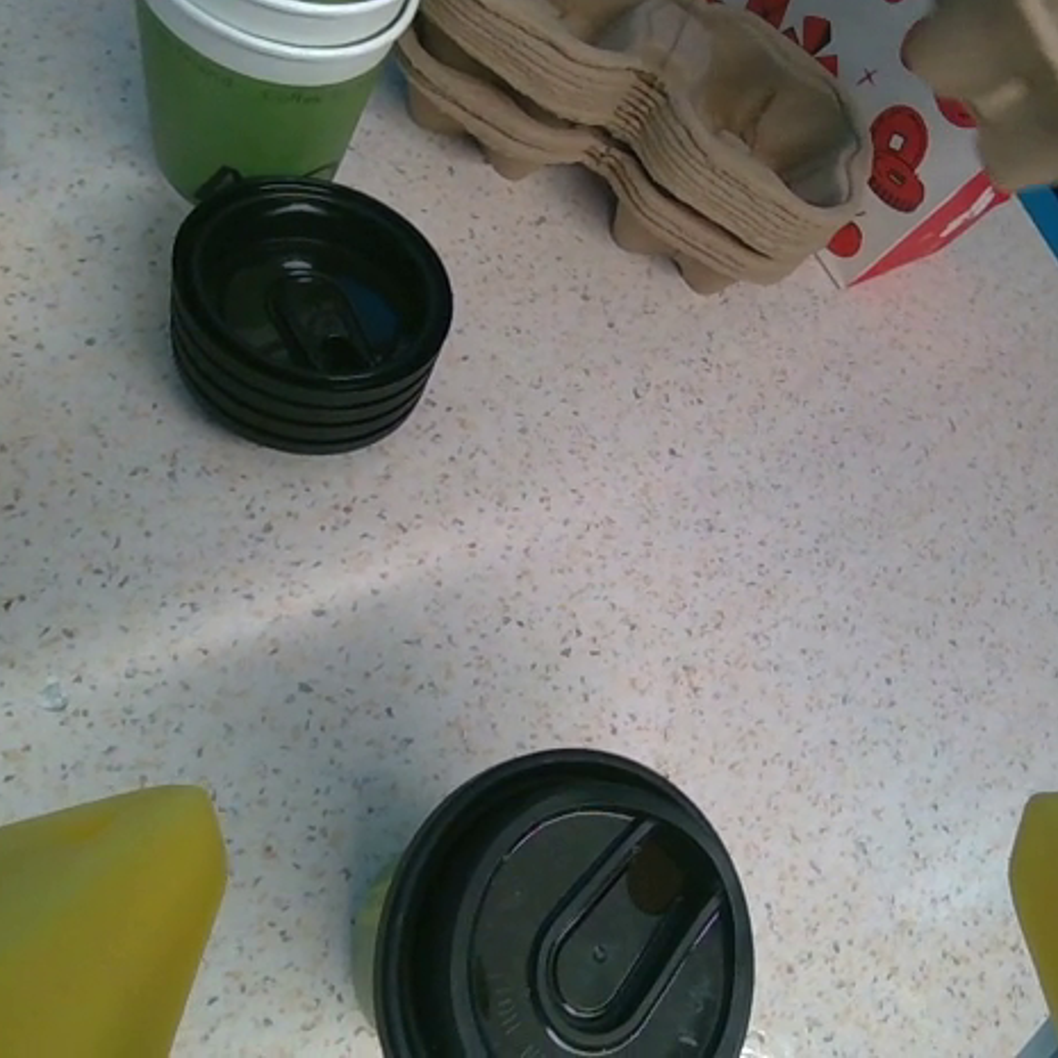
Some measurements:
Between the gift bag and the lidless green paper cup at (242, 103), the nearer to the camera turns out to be the lidless green paper cup.
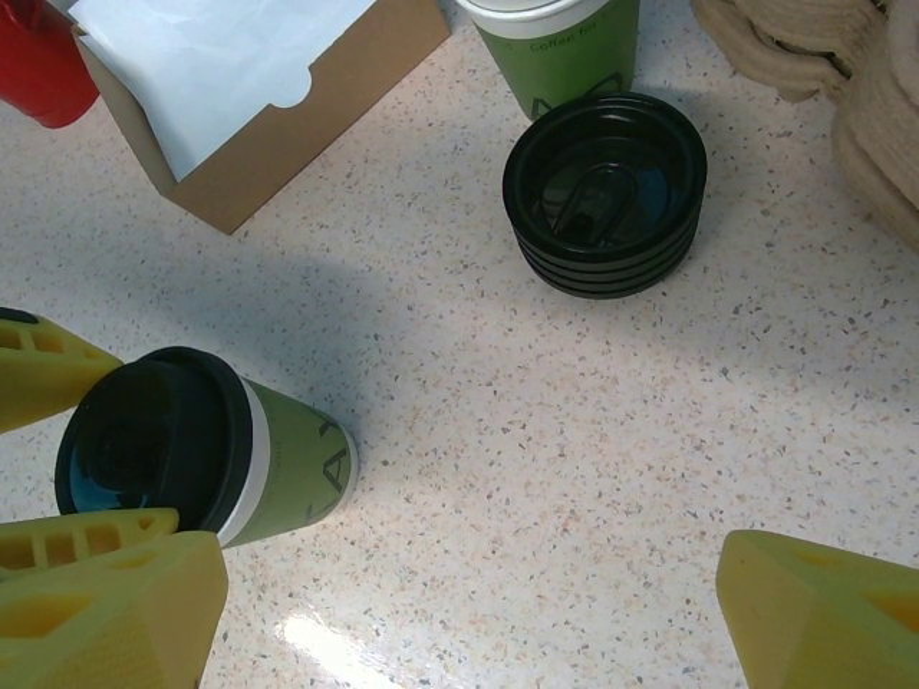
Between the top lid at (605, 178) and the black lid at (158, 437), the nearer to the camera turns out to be the black lid.
